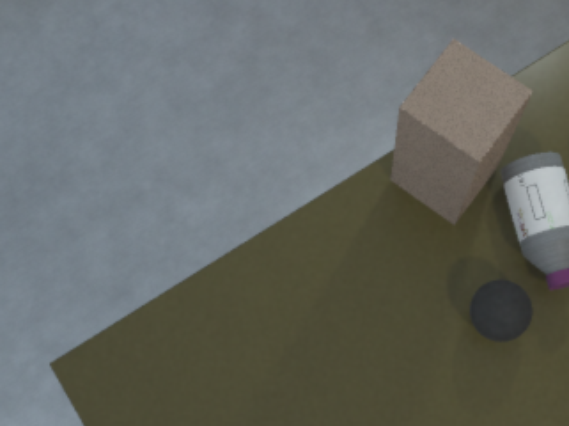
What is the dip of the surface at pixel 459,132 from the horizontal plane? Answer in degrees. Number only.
1
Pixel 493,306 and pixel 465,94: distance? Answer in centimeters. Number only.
20.6
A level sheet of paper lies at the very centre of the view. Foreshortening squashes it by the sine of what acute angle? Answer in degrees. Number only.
73
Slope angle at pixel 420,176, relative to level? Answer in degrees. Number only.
90
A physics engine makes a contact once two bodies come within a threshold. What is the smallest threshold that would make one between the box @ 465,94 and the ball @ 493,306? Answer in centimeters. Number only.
7.1
